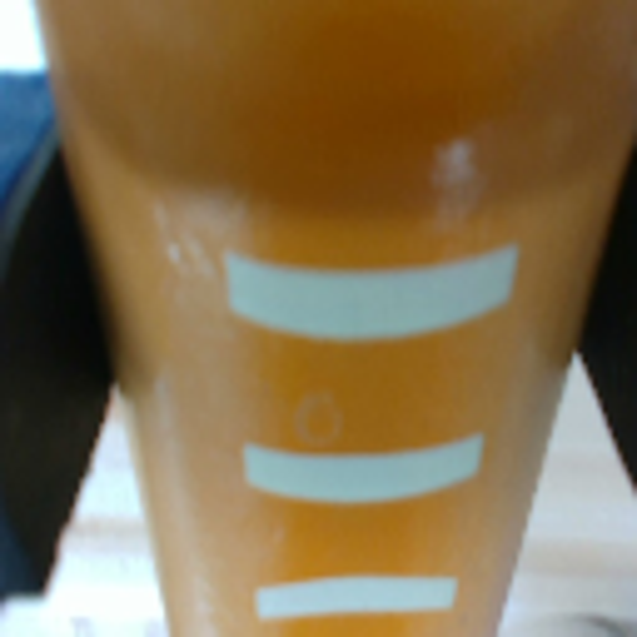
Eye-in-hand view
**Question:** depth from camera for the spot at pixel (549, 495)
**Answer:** 36.2cm.

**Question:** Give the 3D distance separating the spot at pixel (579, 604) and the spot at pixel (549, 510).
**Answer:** 8.8cm.

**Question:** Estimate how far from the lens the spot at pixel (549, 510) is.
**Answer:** 36.9cm.

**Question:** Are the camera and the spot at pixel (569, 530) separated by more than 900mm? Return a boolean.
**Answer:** False

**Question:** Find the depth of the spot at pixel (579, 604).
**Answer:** 42.1cm.

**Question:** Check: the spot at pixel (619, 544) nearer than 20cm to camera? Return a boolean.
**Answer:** False

